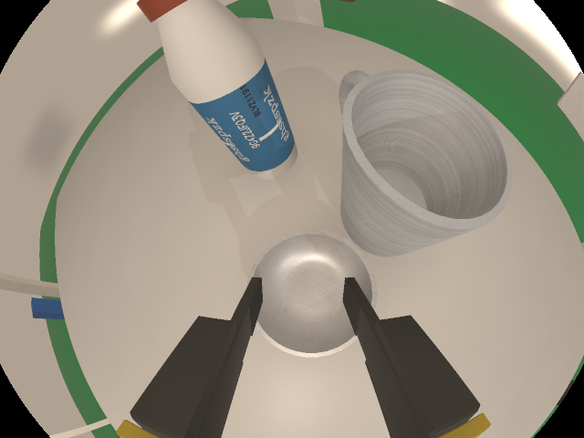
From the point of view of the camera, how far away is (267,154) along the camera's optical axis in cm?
13.2

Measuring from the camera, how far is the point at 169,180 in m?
0.193

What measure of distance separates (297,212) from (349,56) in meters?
0.218

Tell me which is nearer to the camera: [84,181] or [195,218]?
[195,218]

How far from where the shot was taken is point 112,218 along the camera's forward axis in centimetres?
20.8

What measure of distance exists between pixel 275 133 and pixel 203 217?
3.91 inches

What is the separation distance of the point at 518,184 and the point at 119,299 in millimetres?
469

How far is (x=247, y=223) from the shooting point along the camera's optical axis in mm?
159

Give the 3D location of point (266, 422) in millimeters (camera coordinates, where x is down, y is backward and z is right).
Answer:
(172, -109, -21)

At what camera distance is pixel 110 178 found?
9.30 inches

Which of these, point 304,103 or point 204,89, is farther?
point 304,103

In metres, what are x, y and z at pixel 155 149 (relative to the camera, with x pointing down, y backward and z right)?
(-0.093, -0.218, -0.182)

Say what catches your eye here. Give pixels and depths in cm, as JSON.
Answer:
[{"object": "mug", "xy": [417, 161], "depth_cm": 11.4}, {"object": "bowl", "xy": [309, 291], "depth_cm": 13.1}, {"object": "bottle", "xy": [225, 81], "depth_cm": 7.2}]

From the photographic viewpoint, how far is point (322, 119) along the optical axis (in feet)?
0.560

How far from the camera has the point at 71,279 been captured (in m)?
0.215

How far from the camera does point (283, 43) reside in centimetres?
22.8

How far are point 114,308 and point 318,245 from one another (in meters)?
0.266

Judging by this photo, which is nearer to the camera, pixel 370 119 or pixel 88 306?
pixel 370 119
